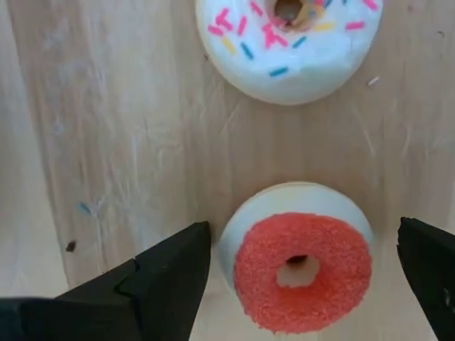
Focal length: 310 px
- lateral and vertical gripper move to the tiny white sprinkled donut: 7mm to the left, then 59mm up
